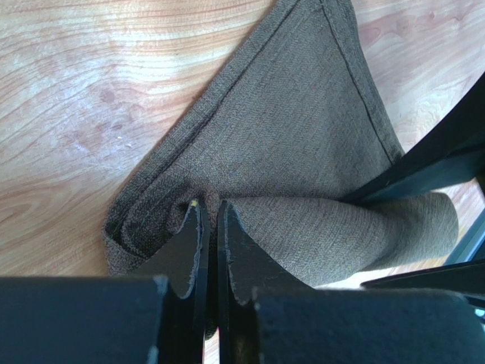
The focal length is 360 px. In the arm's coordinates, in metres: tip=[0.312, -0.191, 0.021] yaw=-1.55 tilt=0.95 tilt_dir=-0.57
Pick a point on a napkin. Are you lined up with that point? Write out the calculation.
Napkin: at (290, 120)
Where the gripper would land if lowered vertically: (193, 205)
Gap right in the image ≈ 0.060 m
Gap up in the image ≈ 0.038 m
Image right, in the arm's axes = (cos(yaw), sin(yaw)) = (cos(-1.55), sin(-1.55)) = (0.021, -1.000)
Image up, in the arm's axes = (-sin(yaw), cos(yaw)) = (1.000, 0.021)
Move = gap right * image right + gap up * image up = 0.060 * (0.021, -1.000) + 0.038 * (1.000, 0.021) = (0.039, -0.059) m
Goal = tip + move = (0.312, -0.191) + (0.039, -0.059) = (0.351, -0.250) m
Length of the move = sqrt(0.039^2 + (-0.059)^2) = 0.071 m
Lined up (within 0.02 m)? 0.071 >= 0.02, so no
